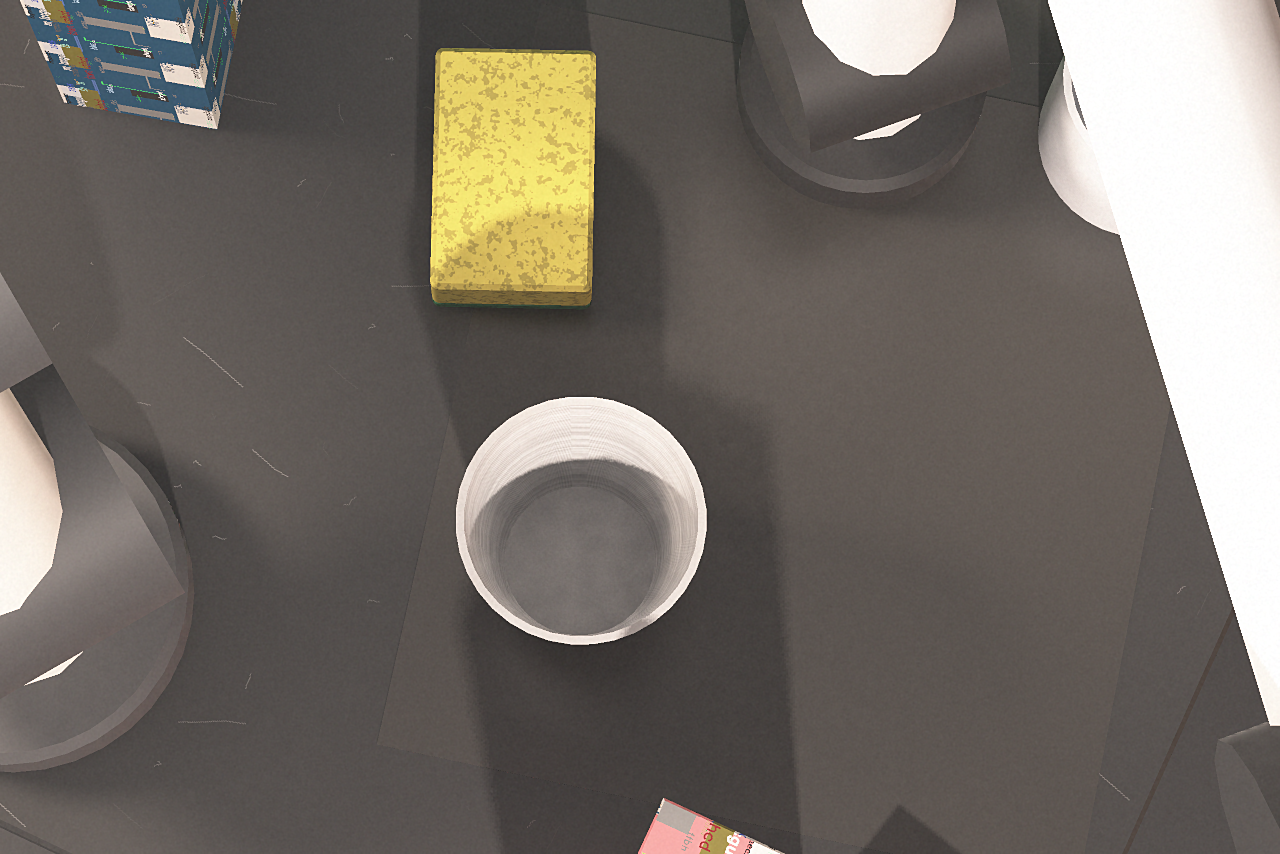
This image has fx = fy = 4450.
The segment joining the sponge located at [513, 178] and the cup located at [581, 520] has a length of 0.13 m.
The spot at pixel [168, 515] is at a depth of 1.67 m.
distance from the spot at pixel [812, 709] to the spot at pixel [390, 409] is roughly 0.20 m
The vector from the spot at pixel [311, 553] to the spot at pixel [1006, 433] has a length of 0.27 m.
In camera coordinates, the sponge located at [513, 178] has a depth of 1.70 m.
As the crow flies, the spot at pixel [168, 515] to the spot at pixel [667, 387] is 0.20 m.
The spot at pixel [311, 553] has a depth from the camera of 1.71 m.
